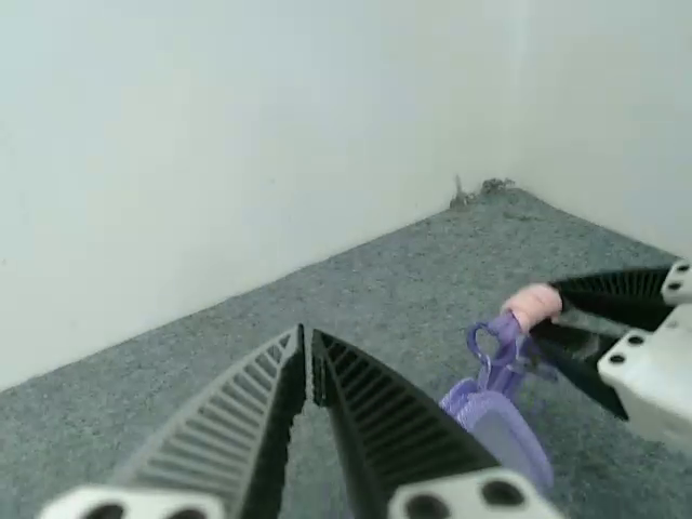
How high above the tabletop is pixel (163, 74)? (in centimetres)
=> 25.9 cm
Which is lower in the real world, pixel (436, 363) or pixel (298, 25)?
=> pixel (436, 363)
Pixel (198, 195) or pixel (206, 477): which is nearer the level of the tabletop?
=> pixel (198, 195)
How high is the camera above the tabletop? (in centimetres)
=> 35.2 cm
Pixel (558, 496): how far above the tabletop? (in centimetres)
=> 0.0 cm
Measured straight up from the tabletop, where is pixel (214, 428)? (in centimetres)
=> 27.8 cm
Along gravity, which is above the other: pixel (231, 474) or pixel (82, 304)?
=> pixel (231, 474)
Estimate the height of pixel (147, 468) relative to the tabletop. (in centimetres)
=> 28.2 cm
